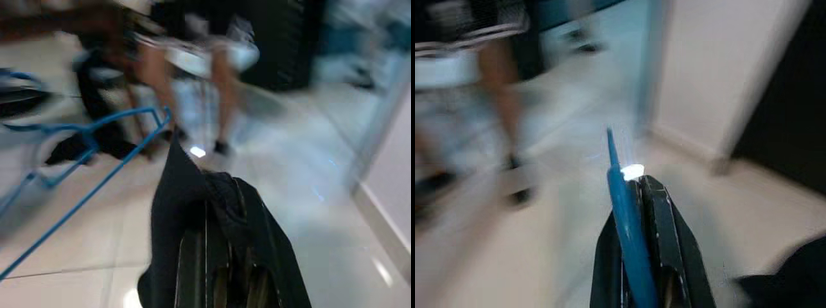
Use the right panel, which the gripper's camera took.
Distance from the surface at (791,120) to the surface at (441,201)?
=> About 48.7 inches.
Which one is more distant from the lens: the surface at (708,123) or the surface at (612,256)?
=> Farther: the surface at (708,123)
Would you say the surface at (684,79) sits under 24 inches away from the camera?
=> no
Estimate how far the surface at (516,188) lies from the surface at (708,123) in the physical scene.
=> It's about 28.4 inches.
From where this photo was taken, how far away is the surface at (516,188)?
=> The camera is 36.1 inches from the surface at (516,188).
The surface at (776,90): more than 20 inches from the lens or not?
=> yes
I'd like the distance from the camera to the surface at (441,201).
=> Roughly 35.7 inches from the viewpoint.
